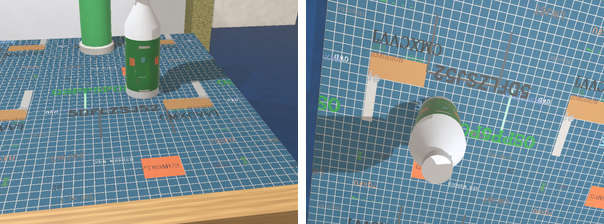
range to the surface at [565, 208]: 49 cm
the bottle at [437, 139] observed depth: 26 cm
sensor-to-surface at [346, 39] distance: 39 cm
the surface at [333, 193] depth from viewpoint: 45 cm
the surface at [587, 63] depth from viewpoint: 42 cm
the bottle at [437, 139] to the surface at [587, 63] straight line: 32 cm
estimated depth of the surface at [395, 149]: 44 cm
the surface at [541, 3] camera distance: 39 cm
